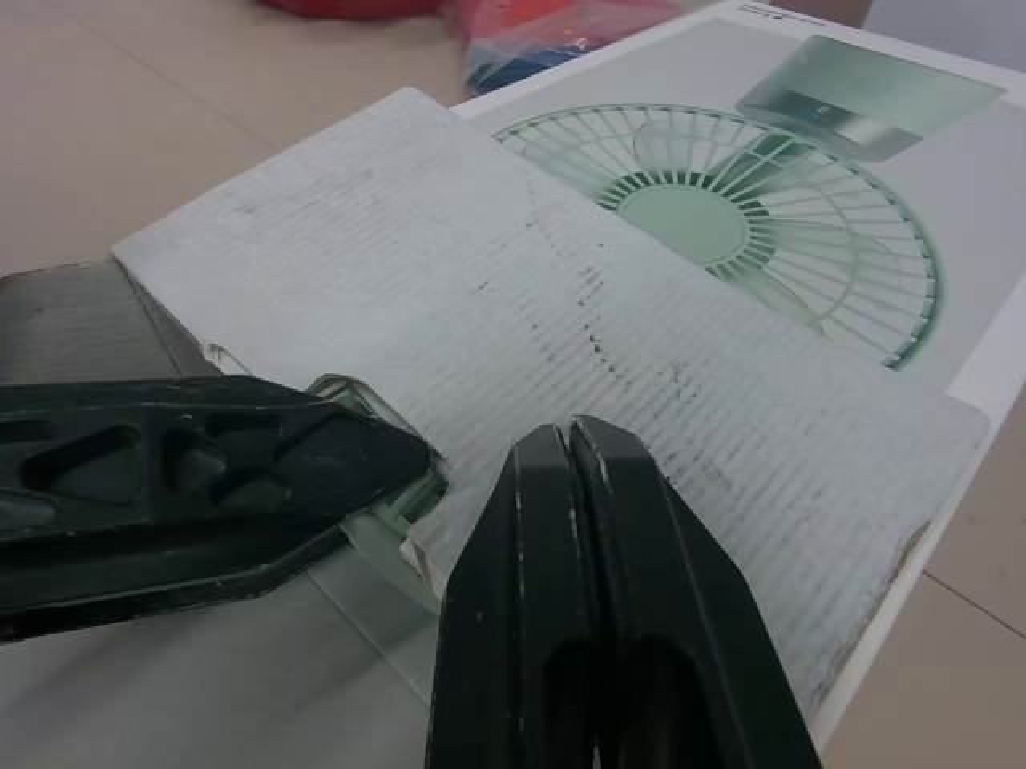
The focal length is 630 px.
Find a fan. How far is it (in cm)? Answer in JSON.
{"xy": [786, 220], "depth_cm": 14.5}
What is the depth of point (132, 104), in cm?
34.7
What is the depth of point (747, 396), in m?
0.11
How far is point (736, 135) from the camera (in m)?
0.17
